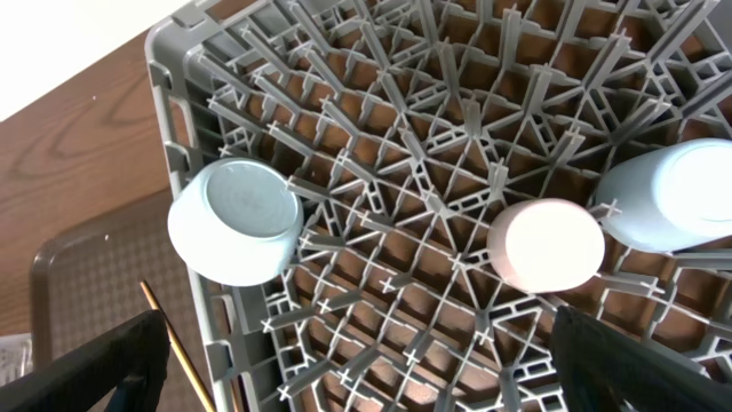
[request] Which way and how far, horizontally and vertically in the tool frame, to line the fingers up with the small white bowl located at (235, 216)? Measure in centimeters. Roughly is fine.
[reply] 10 cm to the left, 6 cm down.
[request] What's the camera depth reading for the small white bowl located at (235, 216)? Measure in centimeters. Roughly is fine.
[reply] 29 cm.
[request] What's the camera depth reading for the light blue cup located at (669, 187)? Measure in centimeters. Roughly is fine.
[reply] 22 cm.
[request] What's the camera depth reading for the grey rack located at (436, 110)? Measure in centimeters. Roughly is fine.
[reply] 37 cm.
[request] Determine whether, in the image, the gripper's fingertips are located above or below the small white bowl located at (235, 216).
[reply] Below.
